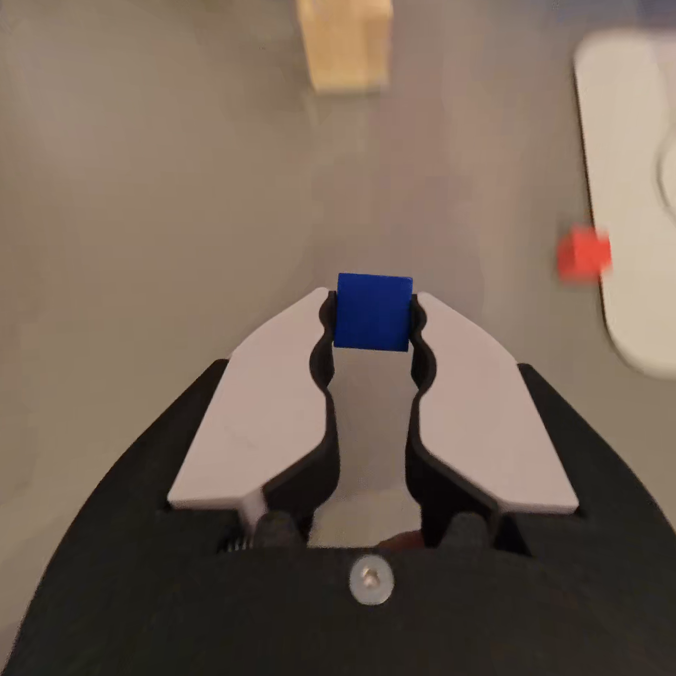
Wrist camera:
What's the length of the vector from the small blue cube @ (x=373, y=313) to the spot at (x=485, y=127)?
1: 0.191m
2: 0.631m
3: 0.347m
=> 1
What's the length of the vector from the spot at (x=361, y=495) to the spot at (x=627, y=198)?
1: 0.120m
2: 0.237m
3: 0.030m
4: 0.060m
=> 2
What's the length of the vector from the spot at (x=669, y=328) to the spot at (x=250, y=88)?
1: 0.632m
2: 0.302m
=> 2
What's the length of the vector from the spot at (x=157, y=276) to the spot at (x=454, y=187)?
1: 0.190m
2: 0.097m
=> 1
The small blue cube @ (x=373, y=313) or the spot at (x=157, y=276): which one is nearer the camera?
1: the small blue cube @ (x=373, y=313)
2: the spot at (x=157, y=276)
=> 1
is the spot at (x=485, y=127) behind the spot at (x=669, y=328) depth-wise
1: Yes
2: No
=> 1
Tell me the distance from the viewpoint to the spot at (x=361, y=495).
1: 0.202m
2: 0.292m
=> 1
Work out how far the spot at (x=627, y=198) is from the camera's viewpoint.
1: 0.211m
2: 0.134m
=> 1
